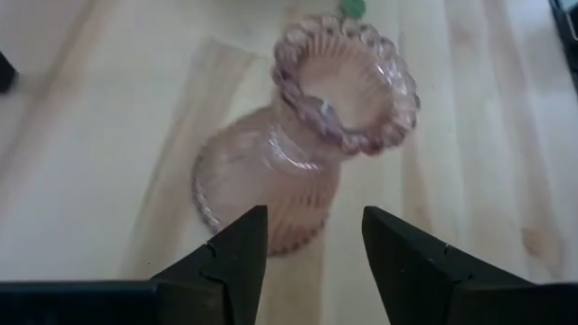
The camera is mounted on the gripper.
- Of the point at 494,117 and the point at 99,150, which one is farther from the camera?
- The point at 494,117
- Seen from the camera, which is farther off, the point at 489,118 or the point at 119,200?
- The point at 489,118
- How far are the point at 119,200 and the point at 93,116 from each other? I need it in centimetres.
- 4.2 centimeters
